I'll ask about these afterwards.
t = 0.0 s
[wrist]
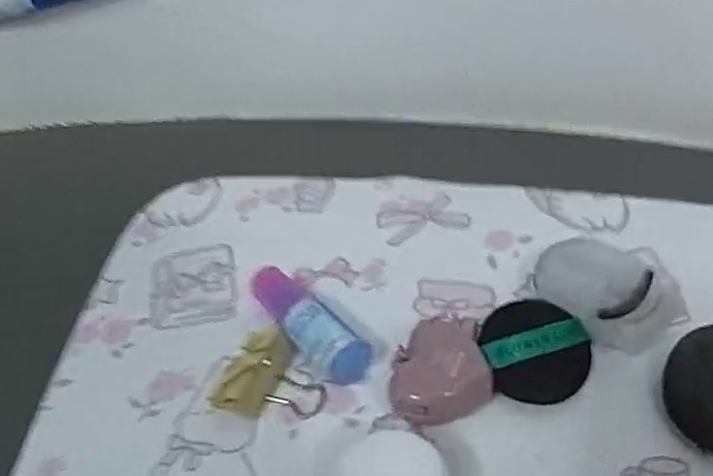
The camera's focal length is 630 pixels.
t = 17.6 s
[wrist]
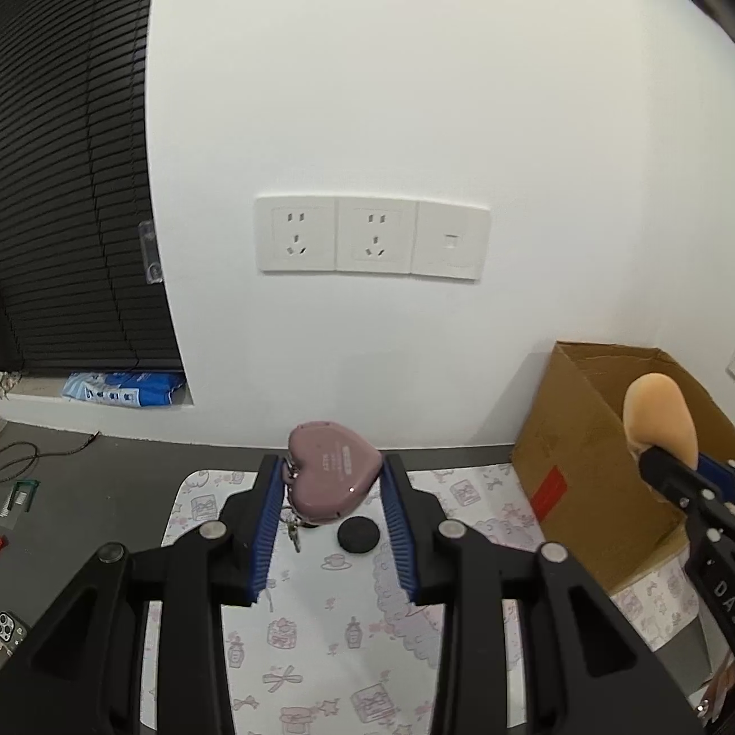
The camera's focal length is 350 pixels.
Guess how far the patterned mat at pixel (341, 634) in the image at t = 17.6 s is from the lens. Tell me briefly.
About 0.309 m.
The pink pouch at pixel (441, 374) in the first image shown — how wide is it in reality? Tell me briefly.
0.033 m, roughly.
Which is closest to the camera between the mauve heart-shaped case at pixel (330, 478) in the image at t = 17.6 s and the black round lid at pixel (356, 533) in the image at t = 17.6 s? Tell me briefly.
The mauve heart-shaped case, it seems.
